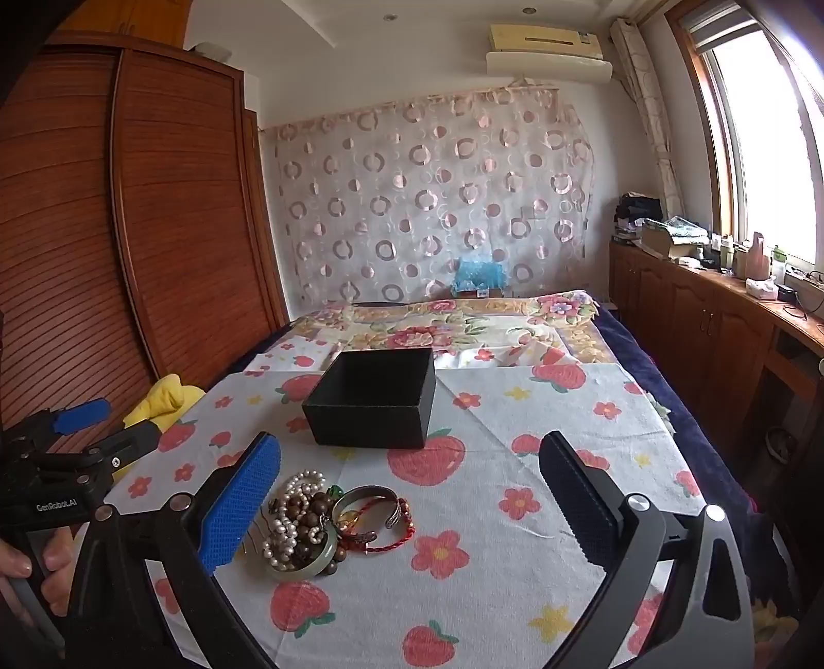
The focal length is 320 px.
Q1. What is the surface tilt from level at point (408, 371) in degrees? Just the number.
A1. 74

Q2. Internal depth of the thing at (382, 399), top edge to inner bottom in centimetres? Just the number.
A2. 5.5

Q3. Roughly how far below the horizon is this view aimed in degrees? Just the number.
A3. 24

